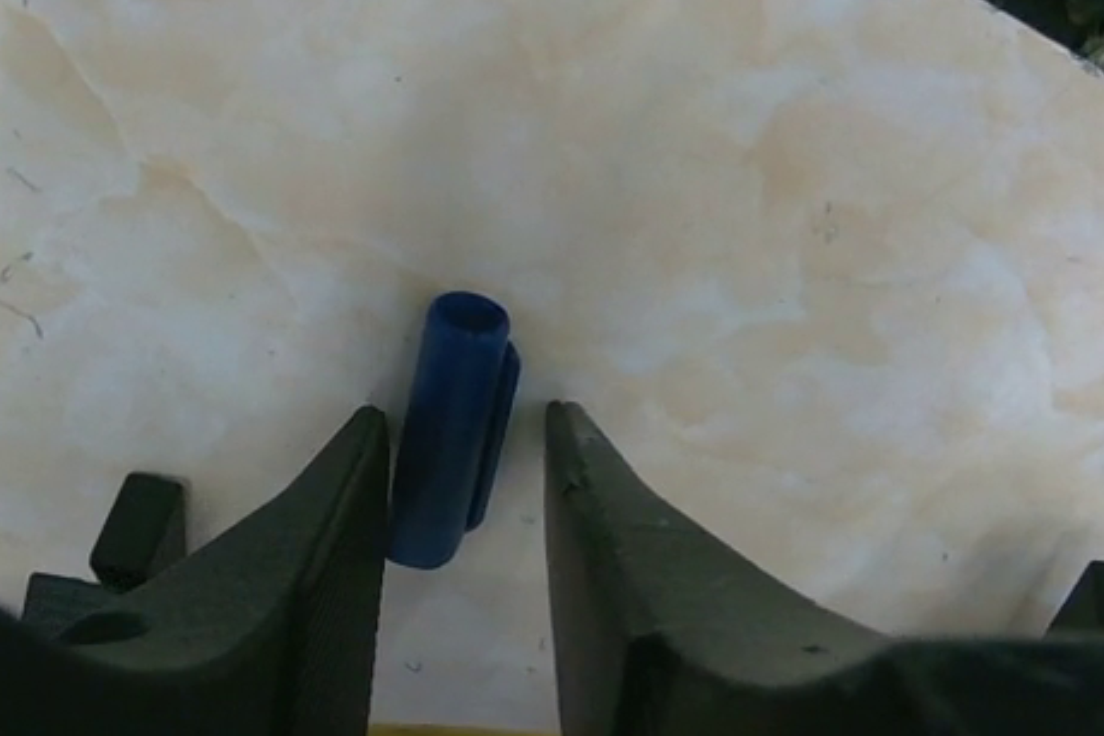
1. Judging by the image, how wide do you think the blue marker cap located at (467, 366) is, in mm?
About 14 mm
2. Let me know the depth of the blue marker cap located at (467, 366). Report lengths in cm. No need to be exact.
About 14 cm
